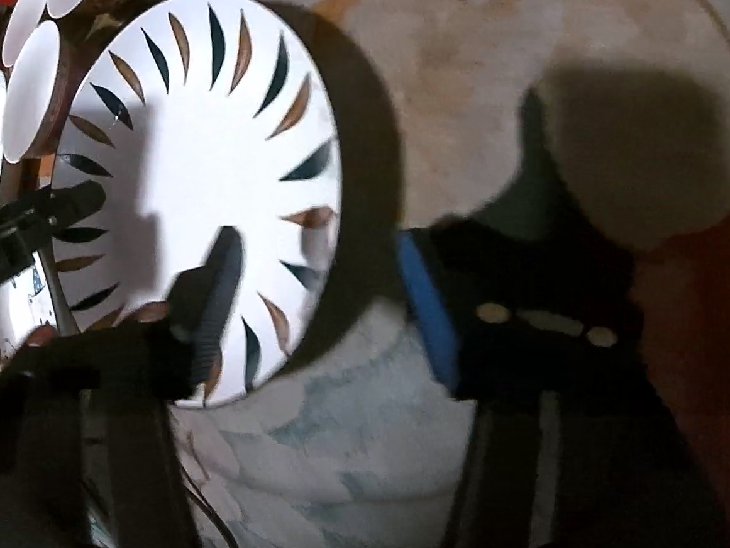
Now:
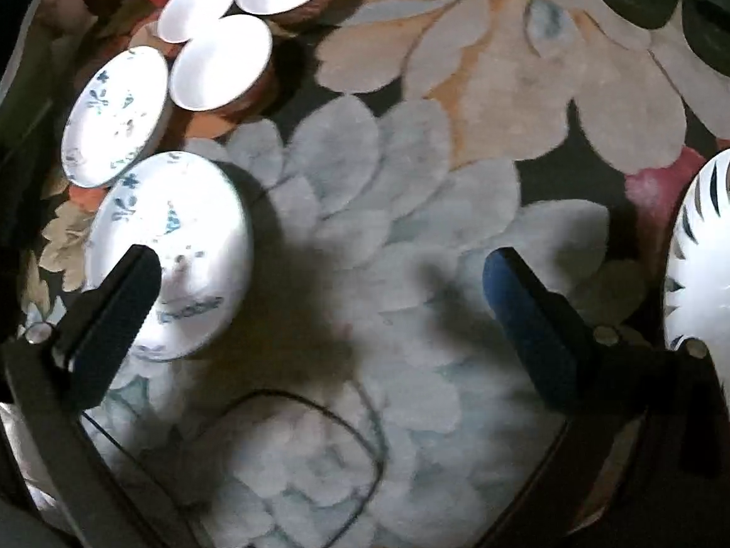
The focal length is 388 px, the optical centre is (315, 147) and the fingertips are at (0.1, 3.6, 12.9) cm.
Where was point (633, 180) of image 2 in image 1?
[647, 266]
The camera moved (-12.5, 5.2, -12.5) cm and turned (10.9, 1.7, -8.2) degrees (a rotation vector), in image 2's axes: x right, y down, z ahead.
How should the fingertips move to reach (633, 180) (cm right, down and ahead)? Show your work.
Match in image 1: (647, 266)
Lens distortion: too large to triangulate
Depth by eye ≈ 21.4 cm
Right of the camera ≈ 23.4 cm
Down from the camera ≈ 2.5 cm
Offset = (right, down, depth) − fingertips = (23.4, 2.5, 21.4) − (0.1, 3.6, 12.9) = (23.3, -1.1, 8.5) cm
Would closing now pinch that exact spot? no
